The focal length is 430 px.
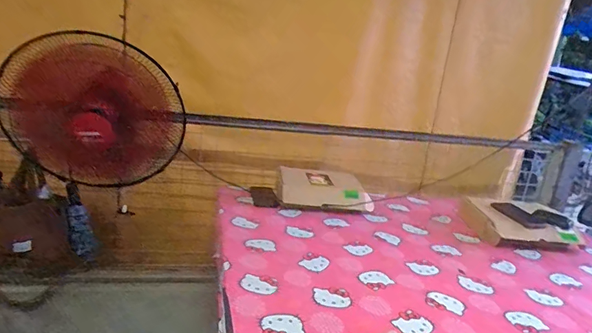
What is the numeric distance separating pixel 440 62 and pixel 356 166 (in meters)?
0.654

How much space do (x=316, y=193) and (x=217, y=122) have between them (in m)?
0.432

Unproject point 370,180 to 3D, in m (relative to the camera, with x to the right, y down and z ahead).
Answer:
(0.317, 0.060, 1.835)

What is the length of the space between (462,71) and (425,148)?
0.488 meters

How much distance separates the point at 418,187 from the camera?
1849 mm

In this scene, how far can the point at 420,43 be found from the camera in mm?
1913

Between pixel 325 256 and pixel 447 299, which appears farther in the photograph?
pixel 325 256

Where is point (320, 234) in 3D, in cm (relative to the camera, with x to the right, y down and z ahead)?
(6.7, 18.7, 117.8)

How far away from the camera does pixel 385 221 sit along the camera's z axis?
4.401ft

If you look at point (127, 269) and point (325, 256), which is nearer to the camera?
point (325, 256)

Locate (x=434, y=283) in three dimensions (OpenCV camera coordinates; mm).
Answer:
(323, 273, 1006)

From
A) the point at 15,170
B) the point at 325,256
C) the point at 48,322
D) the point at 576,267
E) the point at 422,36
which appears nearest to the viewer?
the point at 325,256

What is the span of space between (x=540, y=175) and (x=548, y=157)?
8.6 cm

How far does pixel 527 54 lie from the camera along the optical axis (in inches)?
79.80

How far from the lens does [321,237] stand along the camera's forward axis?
1.166 m

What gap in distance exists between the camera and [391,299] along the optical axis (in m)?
0.913

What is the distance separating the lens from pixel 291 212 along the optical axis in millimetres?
1313

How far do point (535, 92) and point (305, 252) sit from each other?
64.80 inches

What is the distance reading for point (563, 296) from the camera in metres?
1.029

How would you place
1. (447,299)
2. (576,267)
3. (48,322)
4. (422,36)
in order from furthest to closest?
1. (422,36)
2. (48,322)
3. (576,267)
4. (447,299)

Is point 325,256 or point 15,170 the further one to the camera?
point 15,170

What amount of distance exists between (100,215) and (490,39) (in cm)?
179.6

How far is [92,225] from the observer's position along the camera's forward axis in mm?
1480
